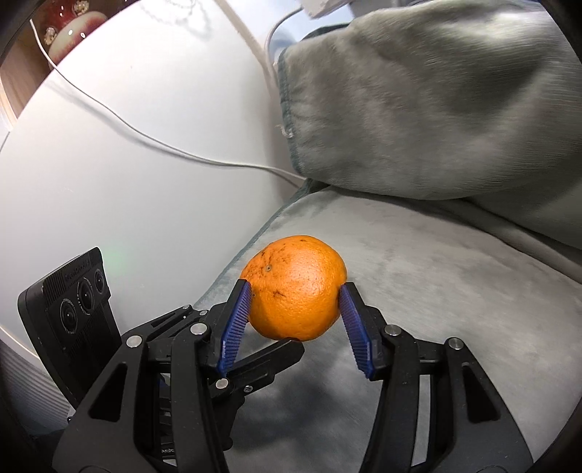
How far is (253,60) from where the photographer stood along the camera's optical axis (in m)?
0.24

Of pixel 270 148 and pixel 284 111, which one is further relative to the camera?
pixel 270 148

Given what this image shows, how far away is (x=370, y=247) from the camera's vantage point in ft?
0.72

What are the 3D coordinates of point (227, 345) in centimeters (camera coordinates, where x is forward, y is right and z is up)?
(7.3, -2.4, -4.3)

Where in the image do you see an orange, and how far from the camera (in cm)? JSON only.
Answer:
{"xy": [295, 287], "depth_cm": 11.4}

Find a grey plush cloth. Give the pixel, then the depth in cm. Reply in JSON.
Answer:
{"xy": [436, 309], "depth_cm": 14.7}

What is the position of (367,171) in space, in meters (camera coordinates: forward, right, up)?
(0.228, 0.081, 0.063)

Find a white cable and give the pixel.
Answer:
[163, 145]

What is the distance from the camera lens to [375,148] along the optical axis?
0.20m

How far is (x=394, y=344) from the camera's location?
6.7 cm

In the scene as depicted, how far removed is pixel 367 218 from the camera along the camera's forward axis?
0.24 metres

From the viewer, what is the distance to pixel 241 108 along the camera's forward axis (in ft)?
0.84

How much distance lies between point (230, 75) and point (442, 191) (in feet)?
0.90

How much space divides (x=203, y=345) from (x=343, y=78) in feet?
0.75

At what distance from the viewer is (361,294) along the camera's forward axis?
19.3 cm

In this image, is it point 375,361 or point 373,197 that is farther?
point 373,197

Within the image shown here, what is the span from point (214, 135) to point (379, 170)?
199mm

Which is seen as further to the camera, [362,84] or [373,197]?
[373,197]

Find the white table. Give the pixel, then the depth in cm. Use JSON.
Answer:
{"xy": [127, 163], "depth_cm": 19.7}

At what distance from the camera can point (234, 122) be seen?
0.26 m

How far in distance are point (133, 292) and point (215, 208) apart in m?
0.17
